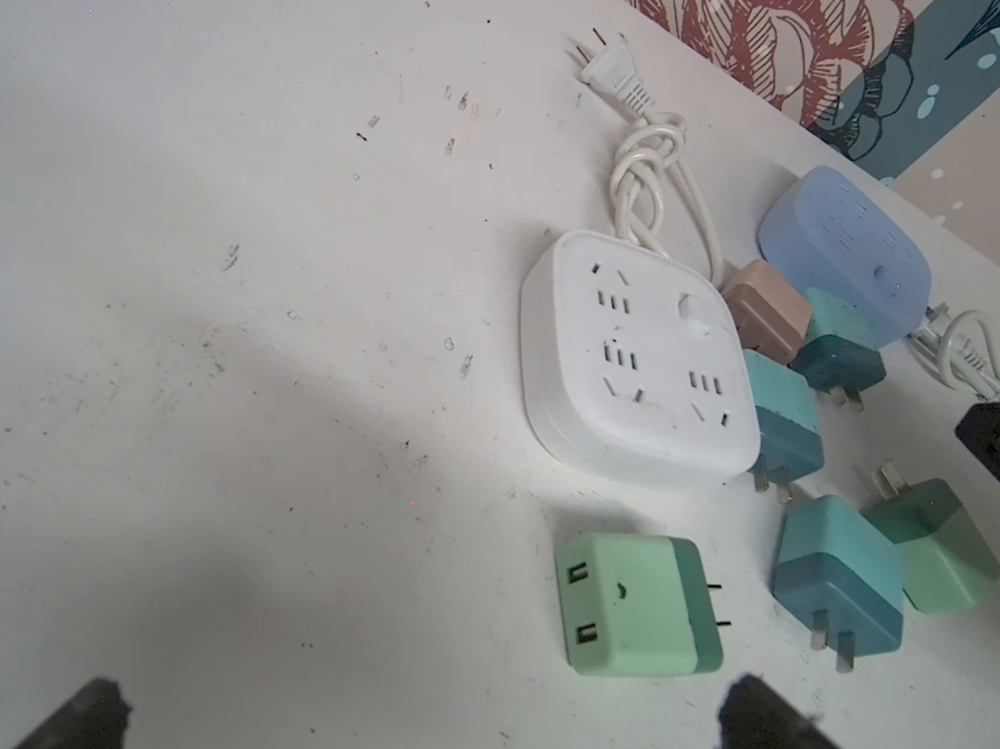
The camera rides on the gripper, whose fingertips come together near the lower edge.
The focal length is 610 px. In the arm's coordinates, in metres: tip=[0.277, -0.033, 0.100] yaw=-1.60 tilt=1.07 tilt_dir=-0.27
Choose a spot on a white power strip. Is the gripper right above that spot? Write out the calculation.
White power strip: pixel (631, 351)
Where the gripper would land: (281, 734)
Offset right in the image ≈ 0.118 m
Offset up in the image ≈ 0.123 m
Image right, in the arm's axes = (cos(yaw), sin(yaw)) = (cos(-1.60), sin(-1.60)) = (-0.029, -1.000)
Image up, in the arm's axes = (-sin(yaw), cos(yaw)) = (1.000, -0.029)
Move = offset right × image right + offset up × image up = 0.118 × (-0.029, -1.000) + 0.123 × (1.000, -0.029) = (0.120, -0.122) m
Goal = tip + move = (0.277, -0.033) + (0.120, -0.122) = (0.397, -0.155) m
Length of the move = √(0.120² + (-0.122)²) = 0.171 m
Lined up (within 0.02 m)? 0.171 ≥ 0.02, so no
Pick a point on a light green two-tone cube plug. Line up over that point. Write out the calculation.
Light green two-tone cube plug: pixel (631, 581)
Where the gripper would land: (281, 734)
Offset right in the image ≈ 0.104 m
Offset up in the image ≈ 0.040 m
Image right, in the arm's axes = (cos(yaw), sin(yaw)) = (cos(-1.60), sin(-1.60)) = (-0.029, -1.000)
Image up, in the arm's axes = (-sin(yaw), cos(yaw)) = (1.000, -0.029)
Move = offset right × image right + offset up × image up = 0.104 × (-0.029, -1.000) + 0.040 × (1.000, -0.029) = (0.037, -0.105) m
Goal = tip + move = (0.277, -0.033) + (0.037, -0.105) = (0.314, -0.138) m
Length of the move = √(0.037² + (-0.105)²) = 0.111 m
Already lined up (within 0.02 m)? 0.111 ≥ 0.02, so no
